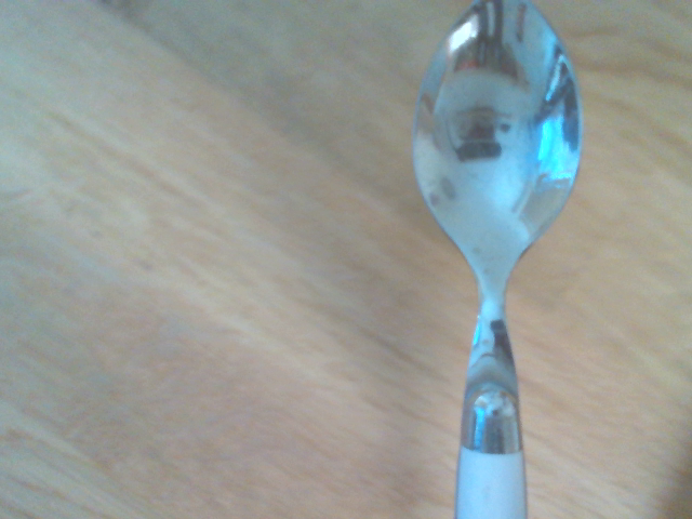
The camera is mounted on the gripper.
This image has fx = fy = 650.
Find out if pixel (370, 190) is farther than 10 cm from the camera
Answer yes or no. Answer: Yes.
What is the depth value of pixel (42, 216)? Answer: Approximately 20.0 cm.
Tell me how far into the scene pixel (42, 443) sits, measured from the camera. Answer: Approximately 21.0 cm.
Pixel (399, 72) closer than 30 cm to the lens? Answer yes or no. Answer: Yes.
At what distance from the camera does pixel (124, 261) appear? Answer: Approximately 20.0 cm.
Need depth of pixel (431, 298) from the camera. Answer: Approximately 19.5 cm.
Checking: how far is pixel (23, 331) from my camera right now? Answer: Approximately 21.1 cm.
